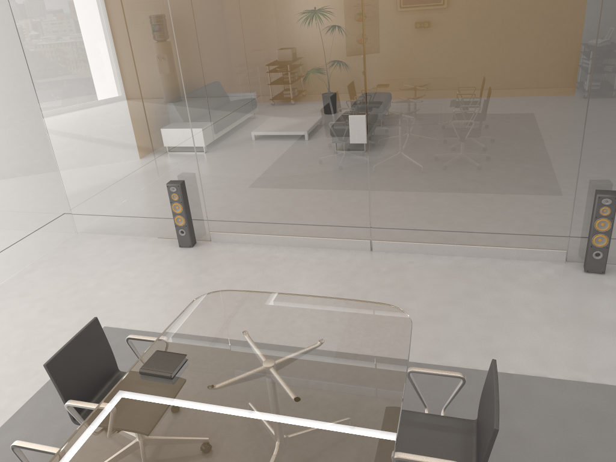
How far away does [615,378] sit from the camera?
3353 mm

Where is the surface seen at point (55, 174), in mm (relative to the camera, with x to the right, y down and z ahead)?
(-2744, -610, 5787)

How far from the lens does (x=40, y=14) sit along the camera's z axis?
16.6 feet

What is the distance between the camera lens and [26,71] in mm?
5349

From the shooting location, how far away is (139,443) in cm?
224

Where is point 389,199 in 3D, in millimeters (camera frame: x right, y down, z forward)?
(745, -288, 4873)

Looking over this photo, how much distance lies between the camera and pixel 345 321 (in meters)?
2.90

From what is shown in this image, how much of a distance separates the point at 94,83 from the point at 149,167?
0.95m

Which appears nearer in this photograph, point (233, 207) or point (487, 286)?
point (487, 286)

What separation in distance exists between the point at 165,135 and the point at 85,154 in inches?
40.0

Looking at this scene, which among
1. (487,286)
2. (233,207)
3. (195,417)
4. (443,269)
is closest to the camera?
(195,417)

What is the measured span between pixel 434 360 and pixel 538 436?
0.83 metres

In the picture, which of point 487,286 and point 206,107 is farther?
point 206,107

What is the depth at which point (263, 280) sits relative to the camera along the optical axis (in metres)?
4.83

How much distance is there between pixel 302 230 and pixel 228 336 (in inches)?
98.4

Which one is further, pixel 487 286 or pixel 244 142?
pixel 244 142

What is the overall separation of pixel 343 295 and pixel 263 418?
2.26 m

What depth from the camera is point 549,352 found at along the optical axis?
362 centimetres

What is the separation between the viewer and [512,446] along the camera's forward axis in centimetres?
294

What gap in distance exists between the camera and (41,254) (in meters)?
5.66

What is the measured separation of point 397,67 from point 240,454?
3297 mm

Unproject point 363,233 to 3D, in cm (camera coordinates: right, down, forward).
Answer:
(53, 3, 510)

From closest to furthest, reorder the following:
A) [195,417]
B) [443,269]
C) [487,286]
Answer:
[195,417] → [487,286] → [443,269]
